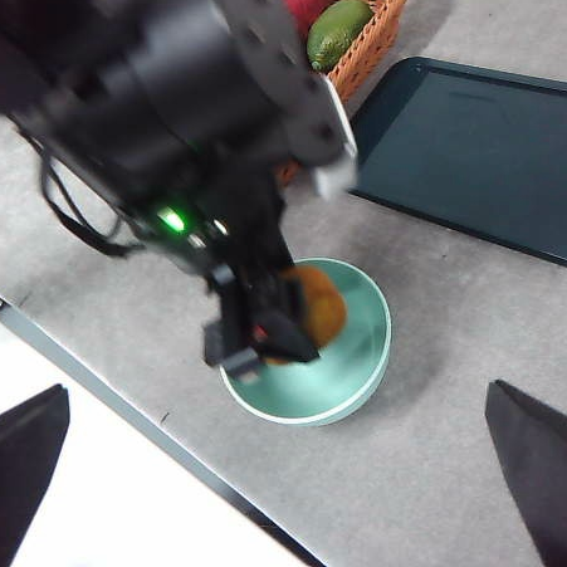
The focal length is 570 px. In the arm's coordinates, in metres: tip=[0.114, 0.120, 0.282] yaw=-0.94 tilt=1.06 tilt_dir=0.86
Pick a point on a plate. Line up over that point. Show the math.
Plate: pixel (507, 159)
Where the gripper would land: below the picture
Gap right in the picture ≈ 0.096 m
Gap up in the picture ≈ 0.293 m
Picture right, in the arm's axes = (cos(yaw), sin(yaw)) = (cos(-0.94), sin(-0.94)) = (0.590, -0.808)
Picture up, in the arm's axes = (-sin(yaw), cos(yaw)) = (0.808, 0.590)
Move = gap right × picture right + gap up × picture up = 0.096 × (0.590, -0.808) + 0.293 × (0.808, 0.590) = (0.293, 0.095) m
Goal = tip + move = (0.114, 0.120) + (0.293, 0.095) = (0.407, 0.215) m
Length of the move = √(0.293² + 0.095²) = 0.308 m
Lined up to begin with (within 0.02 m)? 0.308 ≥ 0.02, so no
